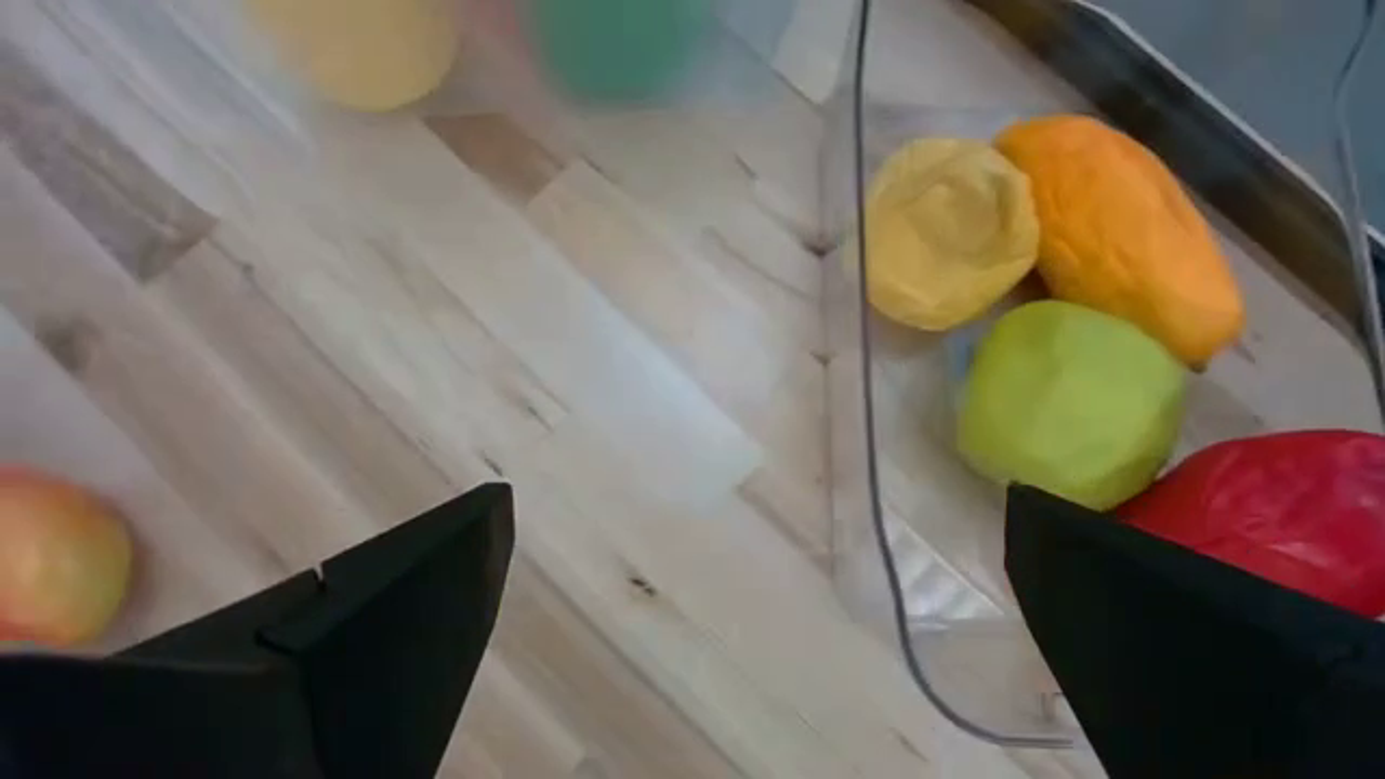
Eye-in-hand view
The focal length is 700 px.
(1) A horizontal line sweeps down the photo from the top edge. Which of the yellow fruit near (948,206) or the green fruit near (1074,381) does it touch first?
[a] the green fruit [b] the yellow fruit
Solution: [b] the yellow fruit
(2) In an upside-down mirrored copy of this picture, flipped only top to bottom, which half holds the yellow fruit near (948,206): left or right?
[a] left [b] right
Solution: [b] right
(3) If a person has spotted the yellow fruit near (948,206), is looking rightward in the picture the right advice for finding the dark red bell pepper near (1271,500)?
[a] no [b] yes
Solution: [b] yes
